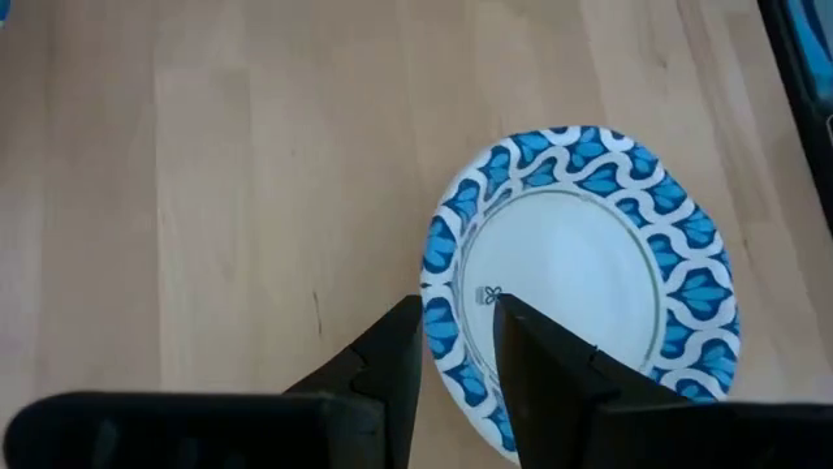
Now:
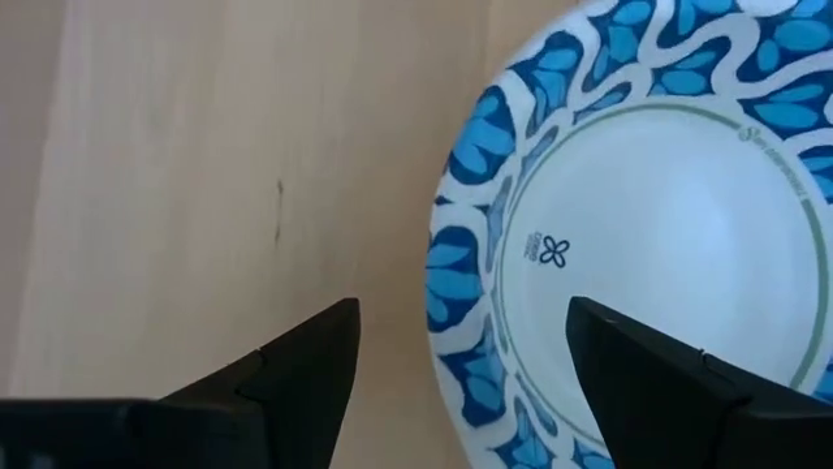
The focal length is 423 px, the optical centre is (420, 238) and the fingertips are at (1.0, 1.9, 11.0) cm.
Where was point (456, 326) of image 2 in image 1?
[449, 353]
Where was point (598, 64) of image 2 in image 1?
[489, 187]
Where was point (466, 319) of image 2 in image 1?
[454, 348]
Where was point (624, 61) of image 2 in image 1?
[503, 181]
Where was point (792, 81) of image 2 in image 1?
[595, 169]
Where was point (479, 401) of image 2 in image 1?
[472, 391]
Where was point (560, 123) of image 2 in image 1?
[477, 220]
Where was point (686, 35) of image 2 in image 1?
[531, 161]
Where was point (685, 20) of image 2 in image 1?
[528, 155]
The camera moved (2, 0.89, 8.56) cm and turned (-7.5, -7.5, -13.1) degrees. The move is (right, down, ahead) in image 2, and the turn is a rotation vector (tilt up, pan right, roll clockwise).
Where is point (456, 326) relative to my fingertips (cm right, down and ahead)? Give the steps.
Same point in image 1: (449, 353)
Lens distortion: small
With the camera's turn undone = (449, 353) rotated by (7.5, 7.5, 13.1) degrees = (483, 307)
Disparity in x = 483 - 456 = 27 px
Pixels from centre = 483 - 420 = 63 px
Depth = (focal length * move right - pixels from centre * move ahead) / disparity = (423 * 2 - 63 * 8.56) / 27 = (846 - 539.28) / 27 = 306.72 / 27 = 11.4 cm
Right of the camera = (x - centre x) * depth / focal length = (456 - 420) * 11.4 / 423 = 1.0 cm
Down from the camera = (y - centre y) * depth / focal length = (326 - 238) * 11.4 / 423 = 2.4 cm
From the fingertips = (right, down, depth) - fingertips = (1.0, 2.4, 11.4) - (1.0, 1.9, 11.0) = (0.0, 0.5, 0.4) cm
Between the fingers? yes
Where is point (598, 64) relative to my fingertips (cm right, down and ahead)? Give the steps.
Same point in image 1: (489, 187)
Lens distortion: small
With the camera's turn undone = (489, 187) rotated by (7.5, 7.5, 13.1) degrees = (566, 152)
Disparity in y = 152 - 64 = 88 px
Pixels from centre = 152 - 238 = -86 px
Depth = (focal length * move down - pixels from centre * move ahead) / disparity = (423 * 0.89 - (-86) * 8.56) / 88 = (376.47 - (-736.16)) / 88 = 1112.63 / 88 = 12.6 cm
Right of the camera = (x - centre x) * depth / focal length = (598 - 420) * 12.6 / 423 = 5.3 cm
Down from the camera = (y - centre y) * depth / focal length = (64 - 238) * 12.6 / 423 = -5.2 cm
From the fingertips = (right, down, depth) - fingertips = (5.3, -5.2, 12.6) - (1.0, 1.9, 11.0) = (4.3, -7.1, 1.6) cm
Between the fingers? no
